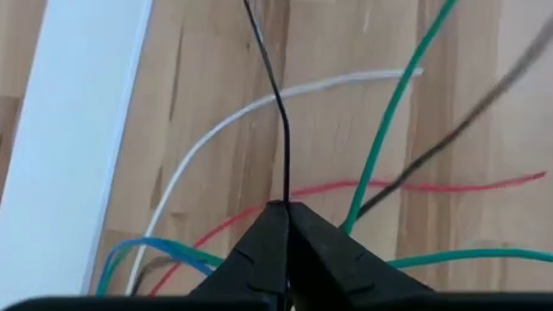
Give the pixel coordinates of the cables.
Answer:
(361,196)

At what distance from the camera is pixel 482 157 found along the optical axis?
0.21 m

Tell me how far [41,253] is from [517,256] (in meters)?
0.25

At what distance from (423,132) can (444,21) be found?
61 mm

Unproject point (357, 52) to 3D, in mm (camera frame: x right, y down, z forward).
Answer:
(43, -55, 205)

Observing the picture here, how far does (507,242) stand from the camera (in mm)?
208

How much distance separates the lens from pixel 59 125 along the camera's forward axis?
19.3cm

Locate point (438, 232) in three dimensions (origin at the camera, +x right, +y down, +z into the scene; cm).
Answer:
(8.6, 4.1, 20.5)

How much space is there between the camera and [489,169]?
20.8 centimetres

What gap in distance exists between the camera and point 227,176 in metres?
0.20

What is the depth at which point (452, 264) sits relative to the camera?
205mm

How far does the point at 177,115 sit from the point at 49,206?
0.272ft

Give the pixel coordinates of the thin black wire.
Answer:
(286, 182)

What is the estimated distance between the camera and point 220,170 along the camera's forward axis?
7.80 inches

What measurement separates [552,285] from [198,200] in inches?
7.68

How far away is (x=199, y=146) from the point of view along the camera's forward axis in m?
0.20
